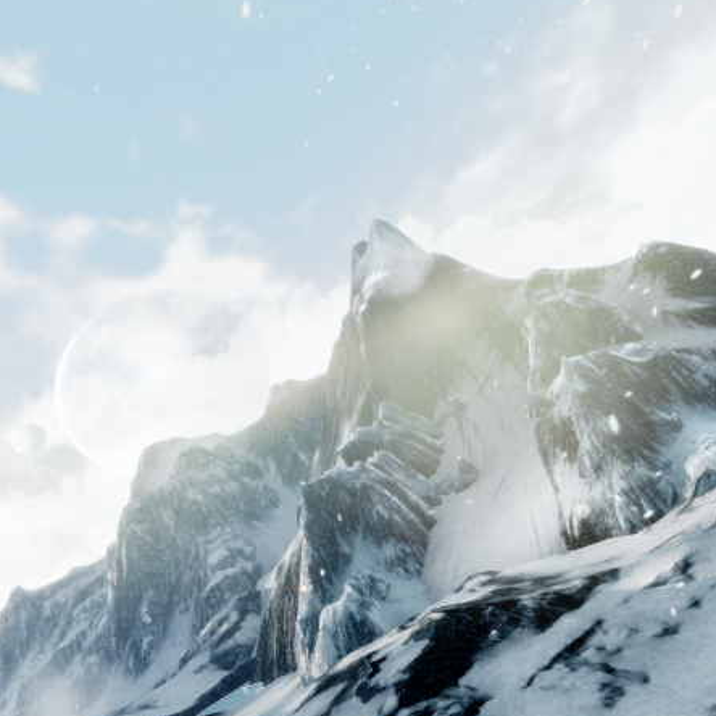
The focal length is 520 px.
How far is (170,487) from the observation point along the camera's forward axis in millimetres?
71246

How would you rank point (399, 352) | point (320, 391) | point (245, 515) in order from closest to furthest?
1. point (399, 352)
2. point (245, 515)
3. point (320, 391)

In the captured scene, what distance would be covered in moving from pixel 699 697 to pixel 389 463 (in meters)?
24.6

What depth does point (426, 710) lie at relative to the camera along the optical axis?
902cm

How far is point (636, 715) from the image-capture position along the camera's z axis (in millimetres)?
6532

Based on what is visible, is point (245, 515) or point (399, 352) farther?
point (245, 515)

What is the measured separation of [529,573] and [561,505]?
3.30 meters

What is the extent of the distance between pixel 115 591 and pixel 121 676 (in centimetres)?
1140

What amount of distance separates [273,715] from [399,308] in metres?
35.2

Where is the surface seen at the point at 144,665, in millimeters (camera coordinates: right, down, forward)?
(-22282, 32086, 54201)

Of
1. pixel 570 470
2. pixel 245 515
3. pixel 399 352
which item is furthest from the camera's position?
pixel 245 515

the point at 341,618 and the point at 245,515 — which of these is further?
the point at 245,515

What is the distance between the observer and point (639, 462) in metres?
16.5

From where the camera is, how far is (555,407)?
22.6 metres

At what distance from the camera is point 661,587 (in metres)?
9.53

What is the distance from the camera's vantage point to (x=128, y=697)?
51813 millimetres

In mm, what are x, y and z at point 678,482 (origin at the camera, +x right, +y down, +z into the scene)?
(9429, 3690, 15197)

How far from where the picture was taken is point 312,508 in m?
26.5

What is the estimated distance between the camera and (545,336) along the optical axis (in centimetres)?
2752

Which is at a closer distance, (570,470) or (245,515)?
(570,470)

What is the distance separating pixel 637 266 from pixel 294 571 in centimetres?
2739

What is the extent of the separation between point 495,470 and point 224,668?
26748 mm

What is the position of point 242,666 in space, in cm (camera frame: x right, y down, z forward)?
(-722, 1938, 3254)
